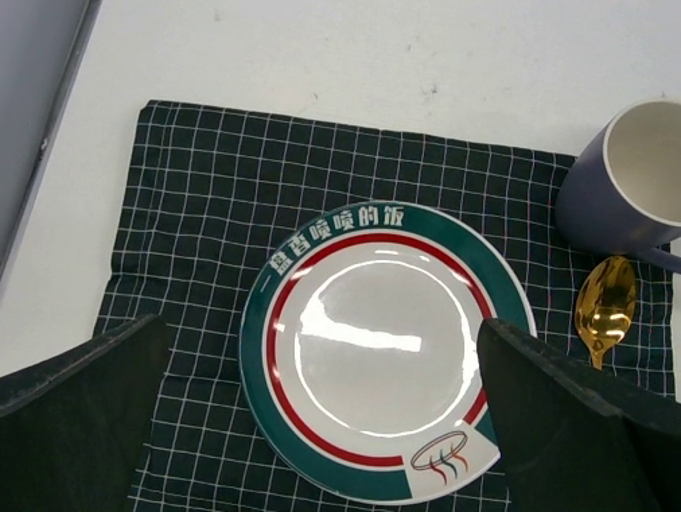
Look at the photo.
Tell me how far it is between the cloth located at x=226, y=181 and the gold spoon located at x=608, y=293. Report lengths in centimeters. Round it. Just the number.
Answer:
28
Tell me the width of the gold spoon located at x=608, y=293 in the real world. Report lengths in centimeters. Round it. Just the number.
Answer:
4
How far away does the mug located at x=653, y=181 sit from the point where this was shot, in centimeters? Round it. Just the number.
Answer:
34
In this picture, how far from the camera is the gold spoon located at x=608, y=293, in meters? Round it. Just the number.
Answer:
0.36
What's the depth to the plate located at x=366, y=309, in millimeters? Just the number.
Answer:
366
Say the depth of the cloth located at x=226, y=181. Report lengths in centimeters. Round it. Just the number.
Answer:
39
